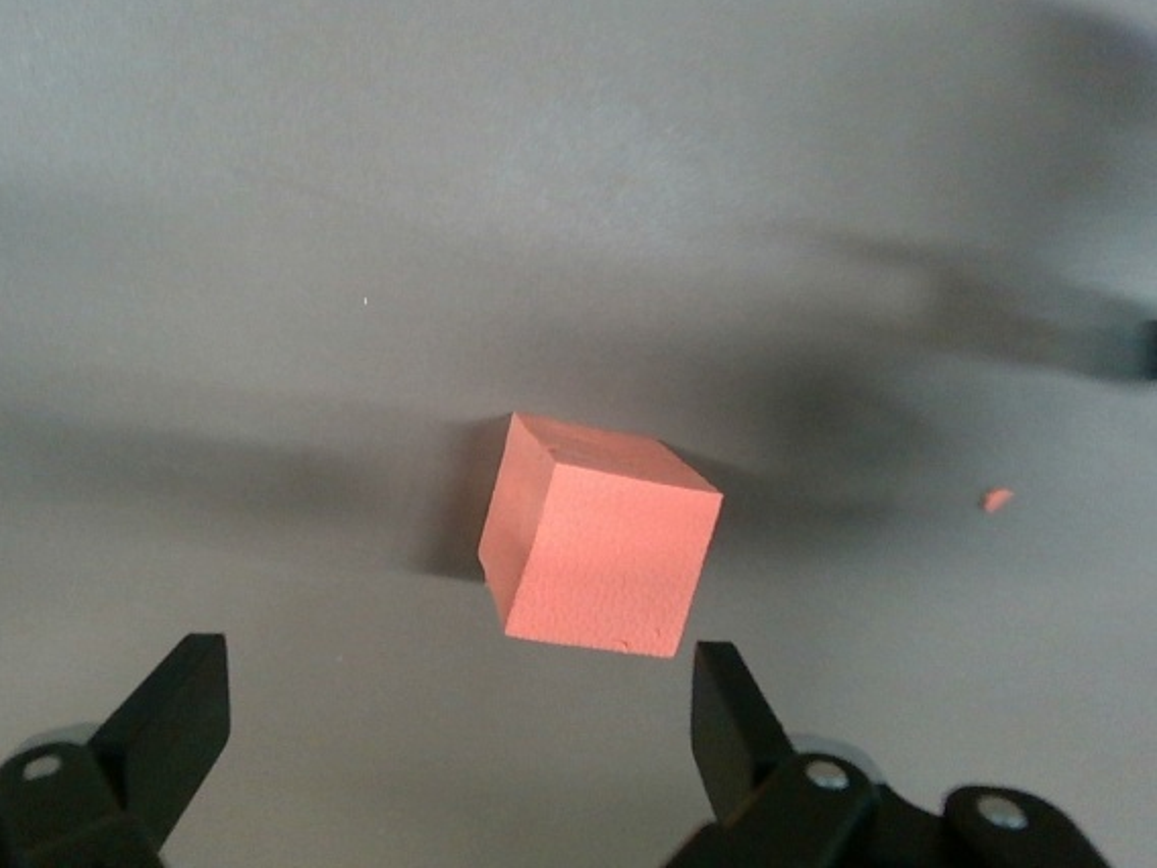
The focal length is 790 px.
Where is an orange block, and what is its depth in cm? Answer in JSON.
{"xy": [597, 530], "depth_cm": 24.3}
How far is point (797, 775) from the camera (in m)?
0.107
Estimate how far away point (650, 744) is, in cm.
33.6
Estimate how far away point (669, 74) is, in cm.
27.5
